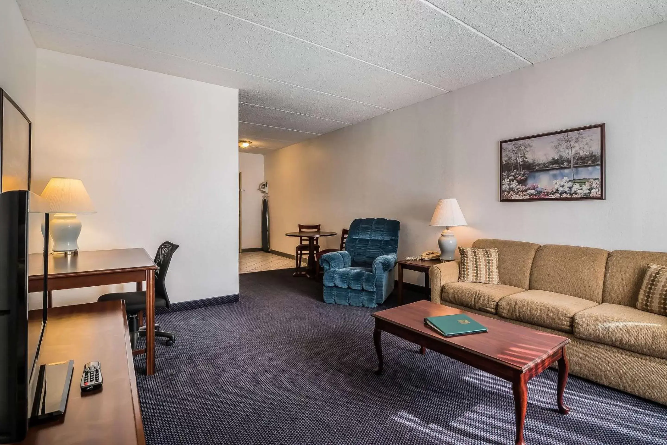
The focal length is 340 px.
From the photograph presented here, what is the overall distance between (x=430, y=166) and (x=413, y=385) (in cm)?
293

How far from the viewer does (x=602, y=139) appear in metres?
2.95

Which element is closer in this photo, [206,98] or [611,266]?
[611,266]

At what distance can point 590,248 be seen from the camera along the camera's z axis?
299 centimetres

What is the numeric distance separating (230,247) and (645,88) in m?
4.30

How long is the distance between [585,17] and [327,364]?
327cm

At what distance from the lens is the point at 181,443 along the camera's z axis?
1.71 metres

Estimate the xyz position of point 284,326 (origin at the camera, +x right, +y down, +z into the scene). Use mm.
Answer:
(-494, 1043, 3424)

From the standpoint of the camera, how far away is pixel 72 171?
3.29 metres

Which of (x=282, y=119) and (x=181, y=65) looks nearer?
(x=181, y=65)

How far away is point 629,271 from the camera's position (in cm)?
263

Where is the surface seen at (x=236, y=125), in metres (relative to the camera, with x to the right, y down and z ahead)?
(-1.19, -1.18, 4.18)

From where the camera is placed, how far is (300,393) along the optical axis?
2.17 m

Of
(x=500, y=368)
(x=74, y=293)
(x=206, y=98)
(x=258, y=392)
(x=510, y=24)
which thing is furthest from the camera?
(x=206, y=98)

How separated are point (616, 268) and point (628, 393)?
97 centimetres

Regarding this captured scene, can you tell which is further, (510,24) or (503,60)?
(503,60)

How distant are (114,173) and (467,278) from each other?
3.70 metres

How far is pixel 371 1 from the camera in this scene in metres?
2.37

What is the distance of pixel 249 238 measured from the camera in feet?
29.3

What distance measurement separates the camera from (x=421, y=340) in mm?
2086

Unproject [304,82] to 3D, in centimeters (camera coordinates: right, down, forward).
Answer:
(-33, -159, 390)

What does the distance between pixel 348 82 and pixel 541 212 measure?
8.07 feet

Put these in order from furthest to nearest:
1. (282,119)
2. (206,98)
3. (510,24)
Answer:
1. (282,119)
2. (206,98)
3. (510,24)
